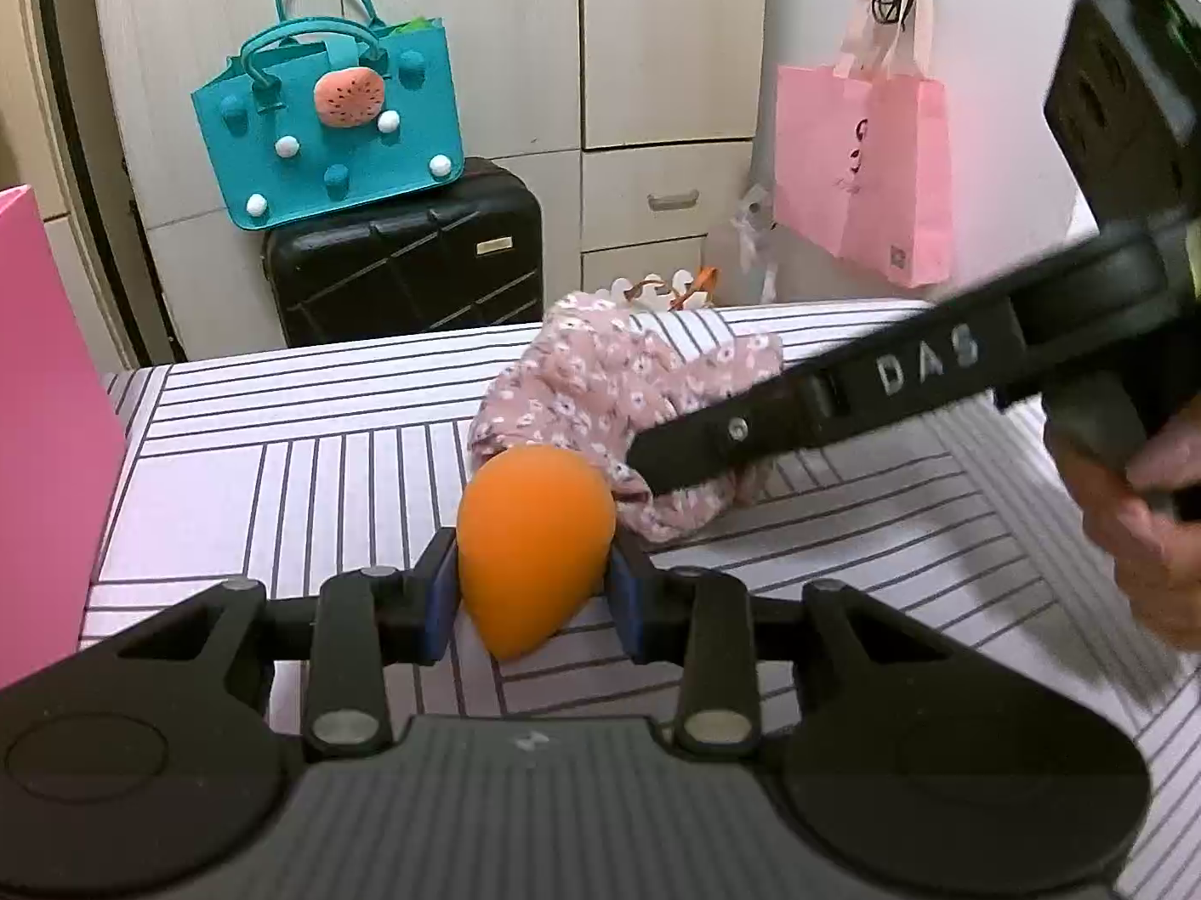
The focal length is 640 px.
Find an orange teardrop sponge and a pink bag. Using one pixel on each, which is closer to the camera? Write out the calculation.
Orange teardrop sponge: at (533, 542), depth ≈ 13.5 cm
Pink bag: at (865, 168), depth ≈ 71.1 cm
Comparison: 13.5 < 71.1
Closer: orange teardrop sponge
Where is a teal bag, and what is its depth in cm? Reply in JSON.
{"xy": [329, 126], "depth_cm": 63.4}
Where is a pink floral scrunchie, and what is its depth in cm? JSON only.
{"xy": [631, 398], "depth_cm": 17.8}
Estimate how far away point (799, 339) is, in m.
0.27
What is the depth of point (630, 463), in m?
0.16
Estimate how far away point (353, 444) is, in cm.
22.1
